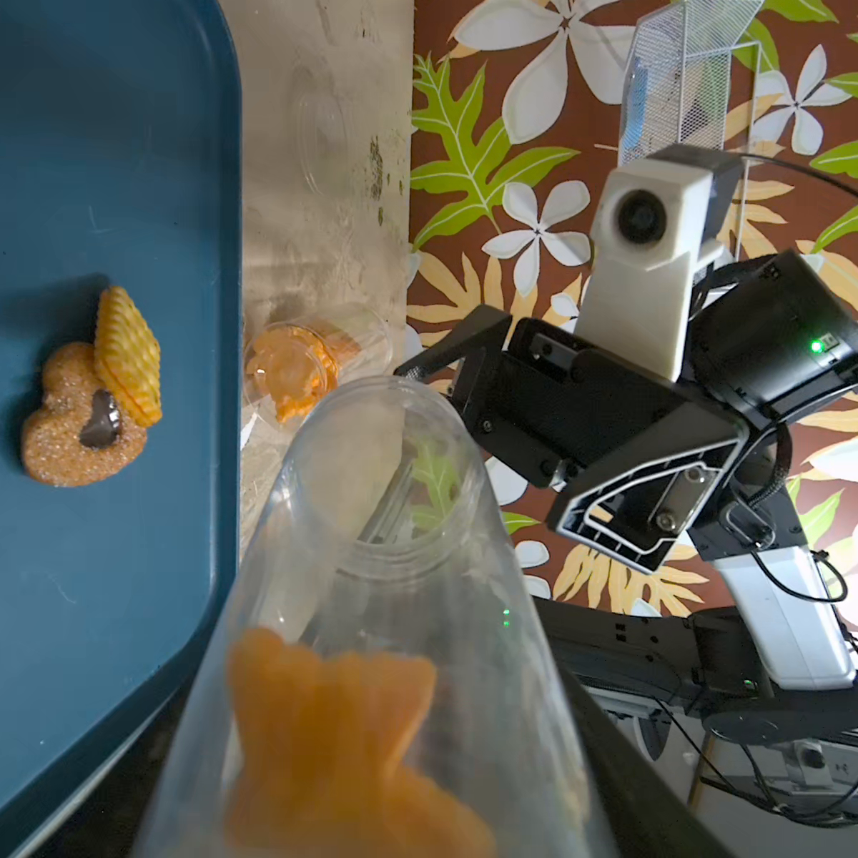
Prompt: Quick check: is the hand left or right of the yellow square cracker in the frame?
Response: Right

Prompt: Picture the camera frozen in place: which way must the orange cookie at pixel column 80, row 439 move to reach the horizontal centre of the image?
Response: Right

